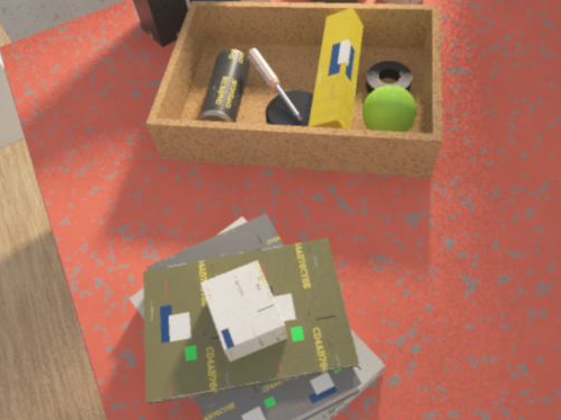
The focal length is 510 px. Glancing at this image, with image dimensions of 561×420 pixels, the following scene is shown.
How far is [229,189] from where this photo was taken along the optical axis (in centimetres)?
70.6

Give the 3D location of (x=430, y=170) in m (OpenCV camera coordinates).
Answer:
(0.197, -0.051, 0.678)

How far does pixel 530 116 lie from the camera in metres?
0.735

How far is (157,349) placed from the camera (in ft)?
1.694

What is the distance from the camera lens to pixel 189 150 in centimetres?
71.7

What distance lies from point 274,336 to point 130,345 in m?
0.201

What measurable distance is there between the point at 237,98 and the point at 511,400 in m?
0.513

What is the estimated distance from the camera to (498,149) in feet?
2.323

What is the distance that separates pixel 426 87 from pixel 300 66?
200mm

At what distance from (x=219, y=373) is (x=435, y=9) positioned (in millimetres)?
596

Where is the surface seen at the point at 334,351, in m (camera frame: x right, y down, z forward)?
(0.052, 0.139, 0.502)

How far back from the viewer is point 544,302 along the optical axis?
1.925ft

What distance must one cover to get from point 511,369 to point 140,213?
0.490 metres

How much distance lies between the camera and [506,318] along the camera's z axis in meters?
0.580

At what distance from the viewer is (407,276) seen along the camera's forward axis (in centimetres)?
61.6

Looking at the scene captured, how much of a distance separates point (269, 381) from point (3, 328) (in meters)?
1.274

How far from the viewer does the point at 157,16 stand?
2.726 feet

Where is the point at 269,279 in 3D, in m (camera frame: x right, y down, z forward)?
(-0.012, 0.075, 0.549)
